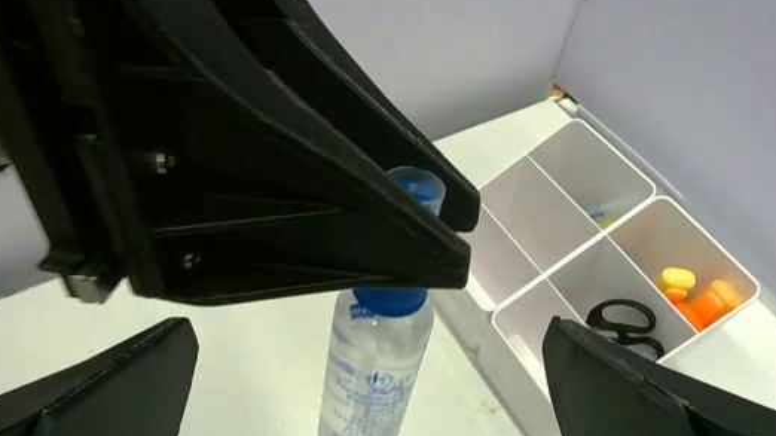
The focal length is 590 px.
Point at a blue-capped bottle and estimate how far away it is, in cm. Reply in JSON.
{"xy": [381, 329], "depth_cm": 16.8}
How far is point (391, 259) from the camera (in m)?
0.15
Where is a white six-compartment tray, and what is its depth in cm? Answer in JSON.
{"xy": [623, 250], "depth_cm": 45.4}
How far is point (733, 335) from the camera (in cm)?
51.7
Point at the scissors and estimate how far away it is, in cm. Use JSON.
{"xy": [632, 334], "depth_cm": 43.5}
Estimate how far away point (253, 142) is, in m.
0.12
